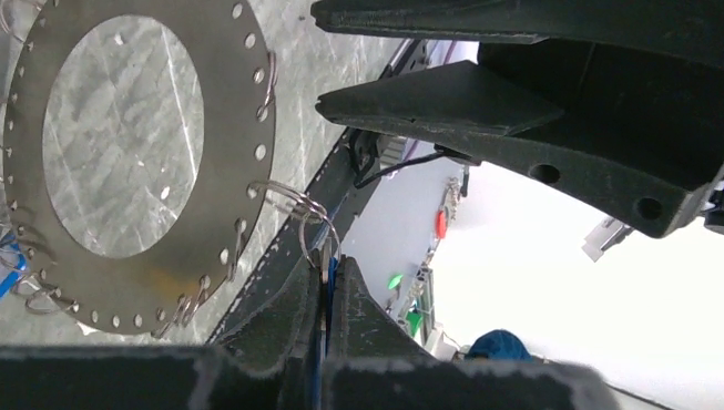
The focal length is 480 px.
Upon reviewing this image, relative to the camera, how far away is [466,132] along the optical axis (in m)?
0.159

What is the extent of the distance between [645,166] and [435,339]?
1080 millimetres

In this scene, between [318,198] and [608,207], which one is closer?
[608,207]

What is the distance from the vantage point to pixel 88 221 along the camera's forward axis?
0.252 m

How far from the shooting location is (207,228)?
143mm

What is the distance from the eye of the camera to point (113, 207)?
265 mm

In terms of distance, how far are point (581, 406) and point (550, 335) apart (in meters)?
2.368

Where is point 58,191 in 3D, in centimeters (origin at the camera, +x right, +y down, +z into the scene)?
(-15.0, -0.7, 23.1)

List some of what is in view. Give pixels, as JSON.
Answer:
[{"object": "big thin grey metal keyring", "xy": [237, 104]}]

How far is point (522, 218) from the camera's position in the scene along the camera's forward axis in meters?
1.604

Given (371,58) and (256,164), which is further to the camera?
(371,58)

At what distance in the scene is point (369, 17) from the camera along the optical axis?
0.462 feet

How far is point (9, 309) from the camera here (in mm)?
226

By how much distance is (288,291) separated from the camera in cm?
10.9

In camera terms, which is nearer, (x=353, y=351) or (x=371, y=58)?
(x=353, y=351)

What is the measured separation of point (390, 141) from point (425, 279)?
18.38 inches

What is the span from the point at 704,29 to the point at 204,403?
0.141 metres

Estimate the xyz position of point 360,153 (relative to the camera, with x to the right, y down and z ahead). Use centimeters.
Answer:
(-0.2, -5.6, 52.4)
